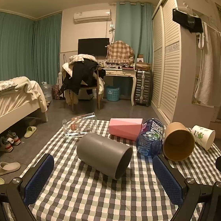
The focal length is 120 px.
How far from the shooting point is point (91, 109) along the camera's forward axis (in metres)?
2.101

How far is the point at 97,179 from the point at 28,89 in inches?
51.67

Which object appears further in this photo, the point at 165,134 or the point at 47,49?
the point at 47,49

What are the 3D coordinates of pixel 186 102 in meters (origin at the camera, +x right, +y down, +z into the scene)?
(0.836, -0.107, 1.150)

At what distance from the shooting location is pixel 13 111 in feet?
2.997

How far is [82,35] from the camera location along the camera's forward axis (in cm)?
245.1

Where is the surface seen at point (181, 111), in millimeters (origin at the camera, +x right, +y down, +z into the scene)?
(800, -6, 1191)

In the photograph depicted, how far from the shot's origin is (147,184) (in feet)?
0.644

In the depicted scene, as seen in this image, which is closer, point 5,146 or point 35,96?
point 5,146

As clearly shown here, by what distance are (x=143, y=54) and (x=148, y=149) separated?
8.593 ft

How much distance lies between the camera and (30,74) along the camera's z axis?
9.178 feet

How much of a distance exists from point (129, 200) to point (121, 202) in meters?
0.015

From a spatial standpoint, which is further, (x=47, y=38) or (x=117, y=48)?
(x=47, y=38)

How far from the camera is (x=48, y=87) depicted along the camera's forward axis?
2.414 m

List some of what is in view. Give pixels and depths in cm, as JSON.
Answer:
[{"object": "grey cup", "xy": [104, 155], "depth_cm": 20.0}, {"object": "checked table", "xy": [88, 202], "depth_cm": 15.3}]

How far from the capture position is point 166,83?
1.673 metres

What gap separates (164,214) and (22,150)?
1250mm

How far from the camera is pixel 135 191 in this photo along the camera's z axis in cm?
18.1
